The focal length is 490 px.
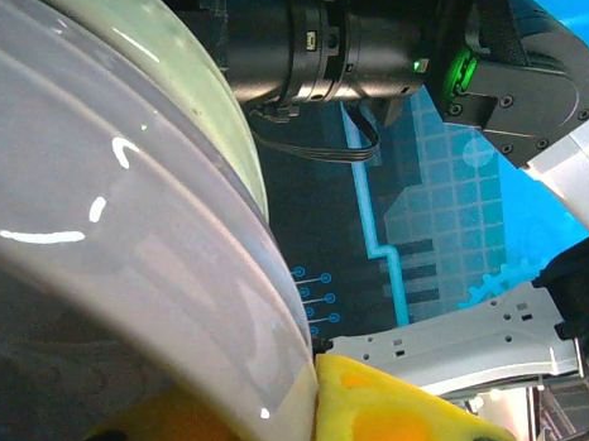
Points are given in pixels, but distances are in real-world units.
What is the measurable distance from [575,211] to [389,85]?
14.9 cm

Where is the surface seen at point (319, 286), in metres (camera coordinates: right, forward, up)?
(0.039, 0.791, -0.104)

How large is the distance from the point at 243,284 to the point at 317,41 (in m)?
0.163

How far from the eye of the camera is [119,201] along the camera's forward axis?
0.176ft

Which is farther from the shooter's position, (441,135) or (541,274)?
(441,135)

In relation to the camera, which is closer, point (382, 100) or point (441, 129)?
point (382, 100)

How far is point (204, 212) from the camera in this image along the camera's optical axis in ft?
0.206

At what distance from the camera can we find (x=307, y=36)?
200mm

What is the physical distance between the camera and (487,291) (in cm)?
77.9

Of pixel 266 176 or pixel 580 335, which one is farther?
pixel 266 176

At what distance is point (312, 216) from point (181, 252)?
69.2 cm

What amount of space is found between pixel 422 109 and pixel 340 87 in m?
0.499

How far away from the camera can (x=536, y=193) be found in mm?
716

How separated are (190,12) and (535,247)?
717 mm

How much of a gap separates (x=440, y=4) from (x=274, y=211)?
552mm

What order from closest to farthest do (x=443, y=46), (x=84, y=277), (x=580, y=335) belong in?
1. (x=84, y=277)
2. (x=443, y=46)
3. (x=580, y=335)

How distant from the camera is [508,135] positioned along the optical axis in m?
0.231

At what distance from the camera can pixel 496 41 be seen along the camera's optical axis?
197mm

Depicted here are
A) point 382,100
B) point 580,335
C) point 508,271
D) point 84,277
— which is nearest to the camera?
point 84,277

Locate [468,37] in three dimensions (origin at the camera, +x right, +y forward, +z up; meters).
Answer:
(0.072, 0.202, 0.076)

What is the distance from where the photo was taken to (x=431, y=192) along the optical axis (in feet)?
2.377

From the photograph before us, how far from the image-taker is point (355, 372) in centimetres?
8.2

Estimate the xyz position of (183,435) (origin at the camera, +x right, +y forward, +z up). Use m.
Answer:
(-0.015, 0.065, -0.028)
